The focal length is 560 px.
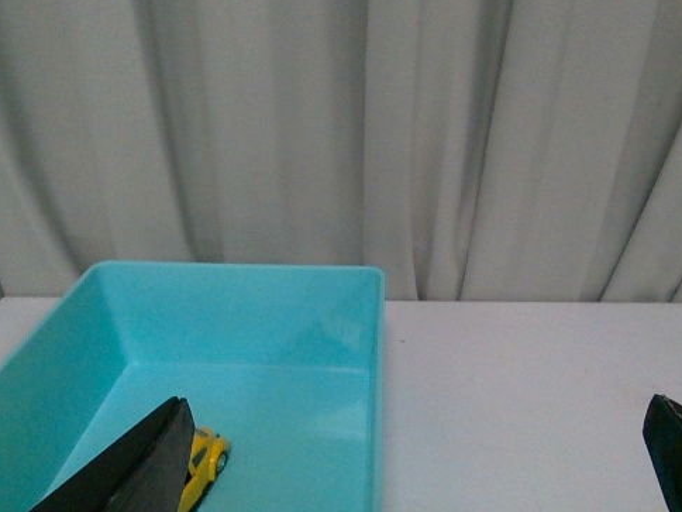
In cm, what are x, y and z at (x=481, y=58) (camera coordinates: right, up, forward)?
(11.4, 16.0, 46.1)

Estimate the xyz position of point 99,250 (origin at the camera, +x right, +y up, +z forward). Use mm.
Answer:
(-242, 5, 571)

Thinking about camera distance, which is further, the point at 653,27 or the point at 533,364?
the point at 533,364

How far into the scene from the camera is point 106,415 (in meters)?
0.447

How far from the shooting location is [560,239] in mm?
533

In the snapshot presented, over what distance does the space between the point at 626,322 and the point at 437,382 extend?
0.224 meters

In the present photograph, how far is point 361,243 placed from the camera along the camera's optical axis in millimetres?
553

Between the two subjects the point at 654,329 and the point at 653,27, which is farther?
the point at 654,329

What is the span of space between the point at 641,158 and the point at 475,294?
7.82 inches

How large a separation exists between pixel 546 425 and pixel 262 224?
303mm

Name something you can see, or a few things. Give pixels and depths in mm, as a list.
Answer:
- blue bin (330, 360): 482 mm

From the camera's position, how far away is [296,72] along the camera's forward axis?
463 millimetres

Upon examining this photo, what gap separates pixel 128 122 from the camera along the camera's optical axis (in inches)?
18.93

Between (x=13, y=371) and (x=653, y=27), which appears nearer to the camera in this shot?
(x=13, y=371)

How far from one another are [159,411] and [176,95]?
1.446 ft

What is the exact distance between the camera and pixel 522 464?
1.309 feet

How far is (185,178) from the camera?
20.65 inches

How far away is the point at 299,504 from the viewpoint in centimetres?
36.7
